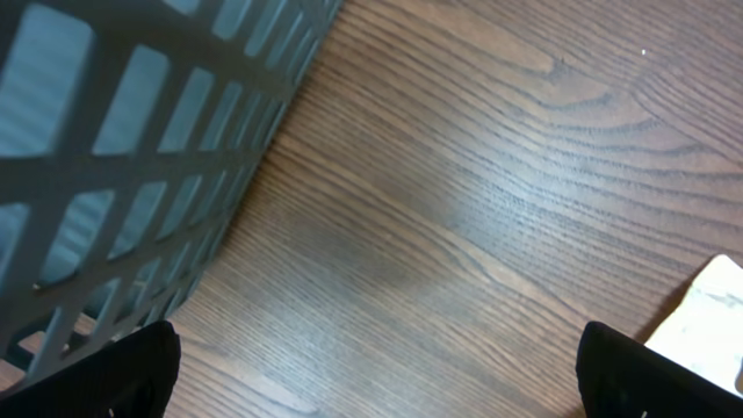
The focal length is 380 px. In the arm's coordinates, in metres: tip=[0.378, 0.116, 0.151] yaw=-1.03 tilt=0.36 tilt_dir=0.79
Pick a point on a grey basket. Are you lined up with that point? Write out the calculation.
Grey basket: pixel (122, 214)
Where the gripper would land: (394, 235)
Offset right in the image ≈ -0.073 m
Offset up in the image ≈ 0.030 m
Image right, in the arm's axes = (cos(yaw), sin(yaw)) = (cos(-1.03), sin(-1.03)) = (0.515, -0.857)
Image up, in the arm's axes = (-sin(yaw), cos(yaw)) = (0.857, 0.515)
Move = offset right × image right + offset up × image up = -0.073 × (0.515, -0.857) + 0.030 × (0.857, 0.515) = (-0.012, 0.078) m
New position = tip + move = (0.378, 0.116) + (-0.012, 0.078) = (0.366, 0.194) m
Distance to move = √((-0.012)² + 0.078²) = 0.079 m
Lined up (within 0.02 m)? 0.079 ≥ 0.02, so no
